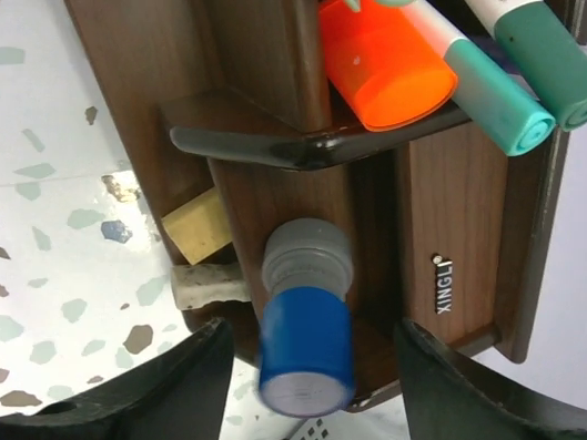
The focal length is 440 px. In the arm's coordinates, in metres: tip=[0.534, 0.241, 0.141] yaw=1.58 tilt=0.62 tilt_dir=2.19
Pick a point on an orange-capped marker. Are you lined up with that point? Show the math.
Orange-capped marker: at (387, 72)
Going straight down, the gripper lands at: (268, 278)
Gap right in the picture ≈ 0.009 m
Gap up in the picture ≈ 0.081 m
Picture right, in the arm's axes = (cos(yaw), sin(yaw)) = (cos(1.58), sin(1.58)) = (-0.009, 1.000)
Picture up, in the arm's axes = (-sin(yaw), cos(yaw)) = (-1.000, -0.009)
Move = gap right × picture right + gap up × picture up = 0.009 × (-0.009, 1.000) + 0.081 × (-1.000, -0.009) = (-0.081, 0.008) m
Target = tip + move = (0.534, 0.241) + (-0.081, 0.008) = (0.453, 0.249) m
Distance to move = √((-0.081)² + 0.008²) = 0.081 m
Lined up (within 0.02 m)? 0.081 ≥ 0.02, so no
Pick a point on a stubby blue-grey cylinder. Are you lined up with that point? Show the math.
Stubby blue-grey cylinder: at (305, 379)
Going straight down, the gripper lands at: (268, 278)
Gap right in the picture ≈ -0.017 m (measured parallel to the ground, though from here the point appears right of the landing spot)
Gap up in the picture ≈ 0.006 m (measured parallel to the ground, though from here the point appears below the landing spot)
Picture right, in the arm's axes = (cos(yaw), sin(yaw)) = (cos(1.58), sin(1.58)) = (-0.009, 1.000)
Picture up, in the arm's axes = (-sin(yaw), cos(yaw)) = (-1.000, -0.009)
Move = gap right × picture right + gap up × picture up = -0.017 × (-0.009, 1.000) + 0.006 × (-1.000, -0.009) = (-0.006, -0.017) m
Target = tip + move = (0.534, 0.241) + (-0.006, -0.017) = (0.528, 0.224) m
Distance to move = √((-0.006)² + (-0.017)²) = 0.018 m
Lined up (within 0.02 m)? 0.018 < 0.02, so yes
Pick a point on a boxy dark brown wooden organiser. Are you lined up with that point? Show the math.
Boxy dark brown wooden organiser: at (214, 85)
Going straight down, the gripper lands at: (268, 278)
Gap right in the picture ≈ -0.001 m
Gap up in the picture ≈ 0.068 m
Picture right, in the arm's axes = (cos(yaw), sin(yaw)) = (cos(1.58), sin(1.58)) = (-0.009, 1.000)
Picture up, in the arm's axes = (-sin(yaw), cos(yaw)) = (-1.000, -0.009)
Move = gap right × picture right + gap up × picture up = -0.001 × (-0.009, 1.000) + 0.068 × (-1.000, -0.009) = (-0.068, -0.002) m
Target = tip + move = (0.534, 0.241) + (-0.068, -0.002) = (0.466, 0.239) m
Distance to move = √((-0.068)² + (-0.002)²) = 0.068 m
Lined up (within 0.02 m)? 0.068 ≥ 0.02, so no
